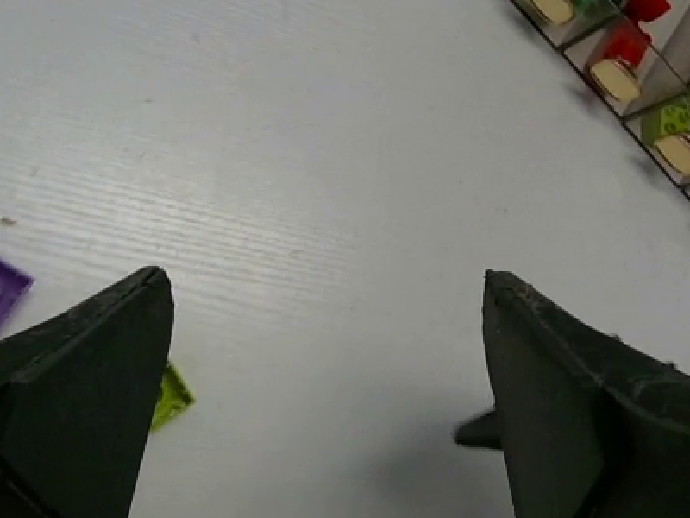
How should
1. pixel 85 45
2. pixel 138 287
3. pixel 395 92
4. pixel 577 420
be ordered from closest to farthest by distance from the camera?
pixel 577 420 < pixel 138 287 < pixel 85 45 < pixel 395 92

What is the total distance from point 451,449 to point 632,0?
37.5cm

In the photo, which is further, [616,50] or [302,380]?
[616,50]

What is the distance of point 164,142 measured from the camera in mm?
388

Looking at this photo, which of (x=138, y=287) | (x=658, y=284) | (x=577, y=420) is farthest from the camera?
(x=658, y=284)

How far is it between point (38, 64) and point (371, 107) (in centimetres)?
20.5

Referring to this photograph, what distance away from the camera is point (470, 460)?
0.440m

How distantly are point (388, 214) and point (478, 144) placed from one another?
0.310ft

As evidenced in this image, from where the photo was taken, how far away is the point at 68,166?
1.196ft

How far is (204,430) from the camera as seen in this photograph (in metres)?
0.375

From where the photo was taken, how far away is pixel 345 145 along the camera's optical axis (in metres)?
0.437

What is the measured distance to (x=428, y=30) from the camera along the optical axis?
0.478 meters

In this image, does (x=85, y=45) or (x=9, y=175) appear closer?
(x=9, y=175)

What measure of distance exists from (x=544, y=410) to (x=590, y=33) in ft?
1.519

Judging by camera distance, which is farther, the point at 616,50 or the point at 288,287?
the point at 616,50

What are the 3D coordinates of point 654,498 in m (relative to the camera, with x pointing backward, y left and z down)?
(-0.066, -0.030, 0.023)

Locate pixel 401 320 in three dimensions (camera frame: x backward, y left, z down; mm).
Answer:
(-435, -36, 38)

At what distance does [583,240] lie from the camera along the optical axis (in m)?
0.509

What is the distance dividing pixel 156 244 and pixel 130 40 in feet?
0.399

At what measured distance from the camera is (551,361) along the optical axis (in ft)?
0.321

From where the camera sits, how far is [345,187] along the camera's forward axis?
433 millimetres

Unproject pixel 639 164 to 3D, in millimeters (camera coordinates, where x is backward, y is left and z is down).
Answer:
(-546, -241, -77)

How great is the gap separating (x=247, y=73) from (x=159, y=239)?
0.390 feet
